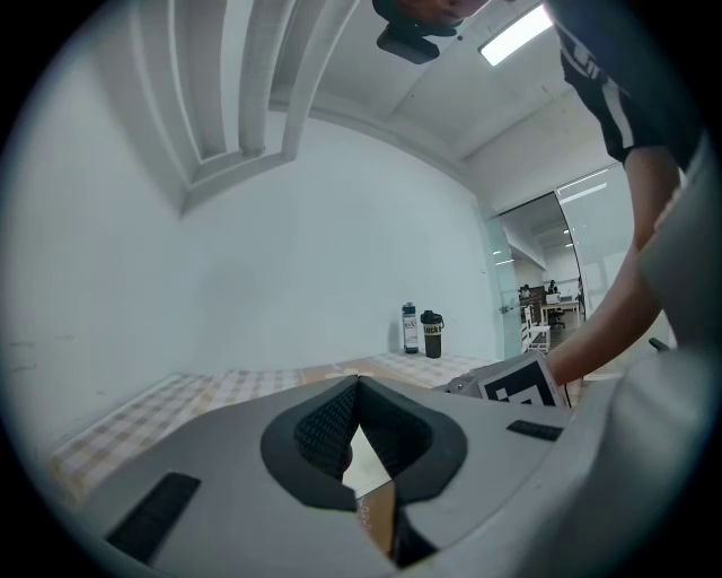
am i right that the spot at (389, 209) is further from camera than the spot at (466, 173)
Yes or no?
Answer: No
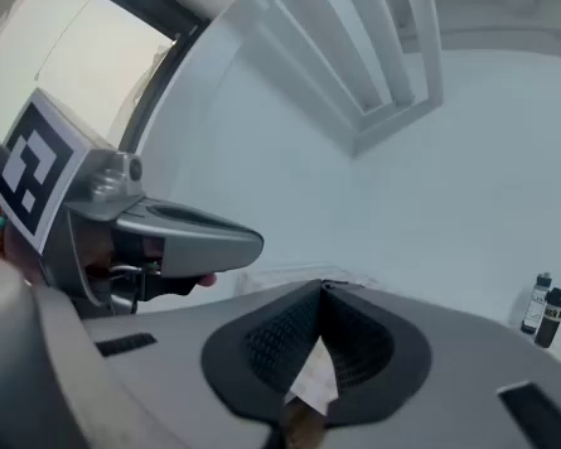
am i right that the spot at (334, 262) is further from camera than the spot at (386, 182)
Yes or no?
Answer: Yes
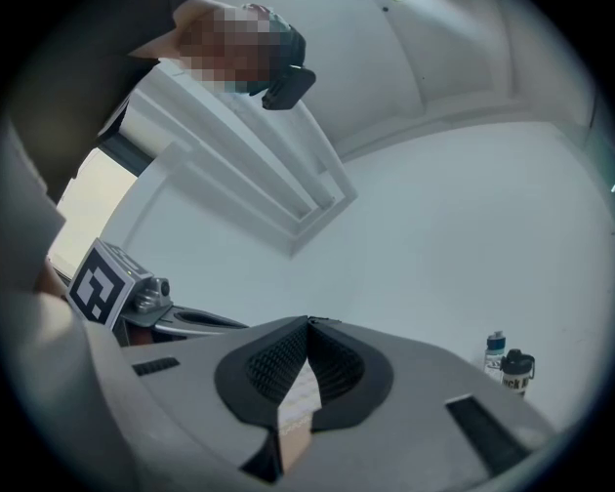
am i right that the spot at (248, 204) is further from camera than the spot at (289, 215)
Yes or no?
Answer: No
